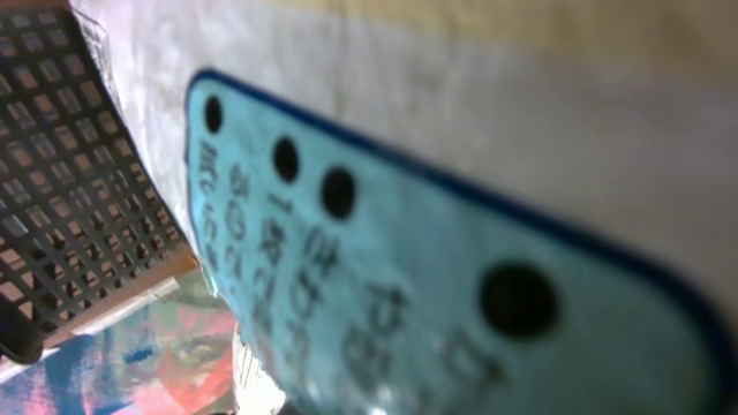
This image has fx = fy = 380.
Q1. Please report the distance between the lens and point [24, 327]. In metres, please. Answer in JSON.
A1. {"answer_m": 0.465}

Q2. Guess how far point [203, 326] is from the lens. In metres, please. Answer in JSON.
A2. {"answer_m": 1.021}

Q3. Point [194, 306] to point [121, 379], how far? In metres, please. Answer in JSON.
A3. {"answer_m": 0.243}

